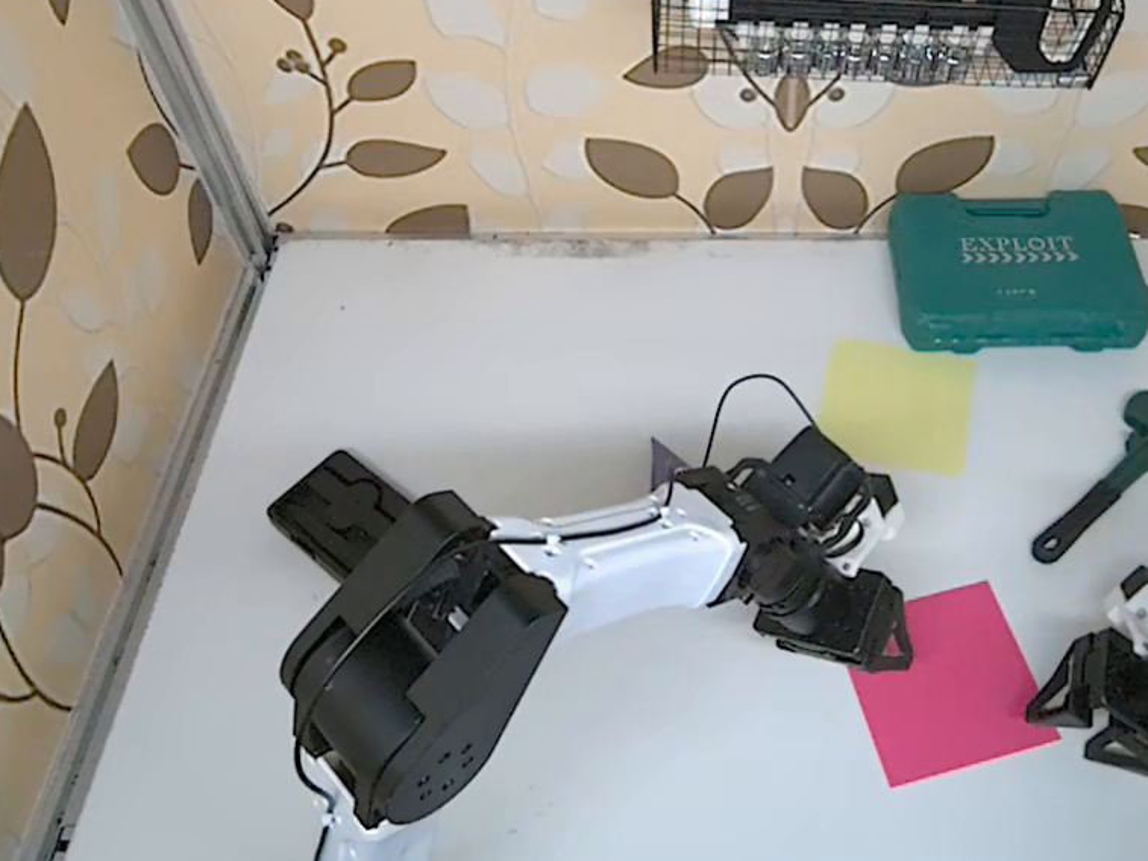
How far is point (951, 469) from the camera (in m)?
1.046
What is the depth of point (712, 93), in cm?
112.8
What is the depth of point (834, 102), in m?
1.134
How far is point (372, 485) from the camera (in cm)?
101.0
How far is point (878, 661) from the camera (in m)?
0.802
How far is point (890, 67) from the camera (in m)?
0.903
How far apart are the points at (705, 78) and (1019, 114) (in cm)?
32.4
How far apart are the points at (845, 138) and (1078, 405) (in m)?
0.360
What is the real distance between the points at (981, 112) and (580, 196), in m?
0.436
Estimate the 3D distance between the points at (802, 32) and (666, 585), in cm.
47.0
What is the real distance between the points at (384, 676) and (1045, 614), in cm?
62.6
